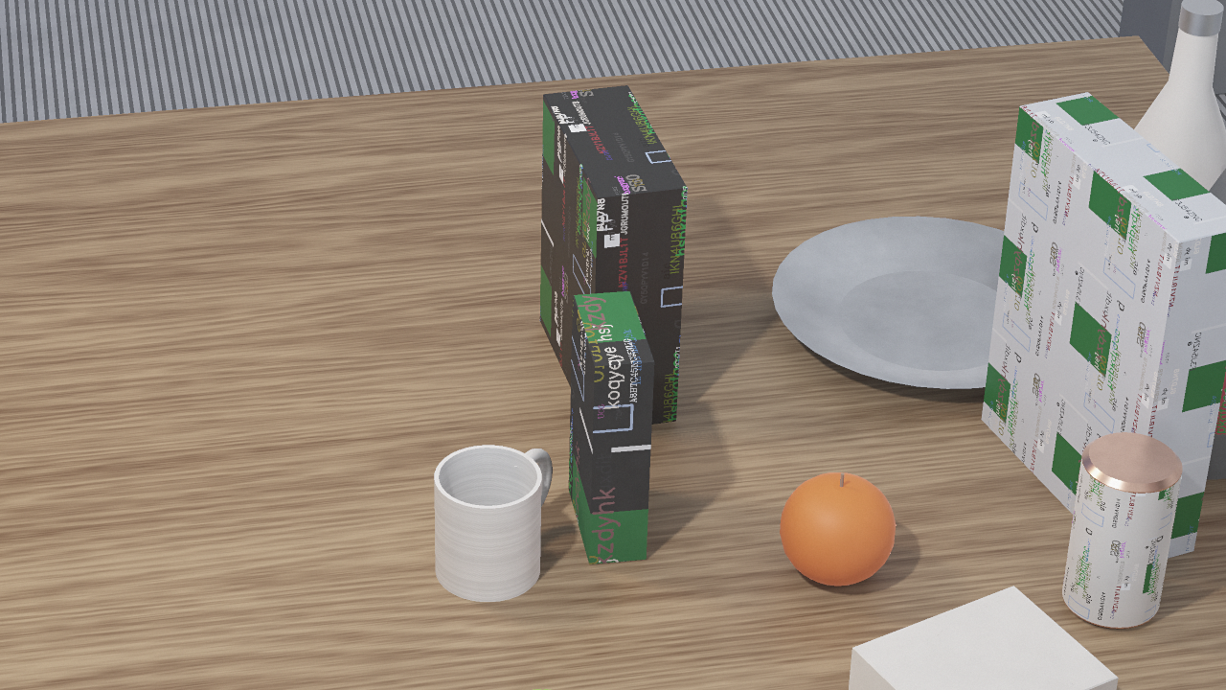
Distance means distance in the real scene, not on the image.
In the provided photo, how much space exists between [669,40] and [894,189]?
5.390 feet

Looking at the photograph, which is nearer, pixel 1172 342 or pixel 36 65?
pixel 1172 342

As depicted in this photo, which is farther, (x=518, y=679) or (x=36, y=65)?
(x=36, y=65)

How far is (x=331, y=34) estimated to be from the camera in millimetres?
3961

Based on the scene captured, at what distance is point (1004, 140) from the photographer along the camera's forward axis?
8.016ft

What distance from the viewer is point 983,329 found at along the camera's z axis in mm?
2180

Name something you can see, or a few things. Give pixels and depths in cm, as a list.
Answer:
- mug (489, 520): 184.8 cm
- box (612, 224): 195.9 cm

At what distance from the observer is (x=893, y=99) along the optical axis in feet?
8.207

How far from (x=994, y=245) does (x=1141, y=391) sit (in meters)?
0.411

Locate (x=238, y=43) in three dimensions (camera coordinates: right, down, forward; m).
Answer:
(-0.530, -0.426, 3.931)

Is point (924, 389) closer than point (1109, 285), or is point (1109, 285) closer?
point (1109, 285)

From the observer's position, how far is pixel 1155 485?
1813 millimetres

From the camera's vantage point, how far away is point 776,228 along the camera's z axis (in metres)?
2.307

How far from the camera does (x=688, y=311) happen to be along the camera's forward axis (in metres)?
2.197

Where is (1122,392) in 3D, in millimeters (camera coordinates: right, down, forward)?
(346, 32, 1889)

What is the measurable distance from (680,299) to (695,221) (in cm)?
31.1

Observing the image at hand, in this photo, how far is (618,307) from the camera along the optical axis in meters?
1.891

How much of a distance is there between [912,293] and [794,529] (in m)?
0.396
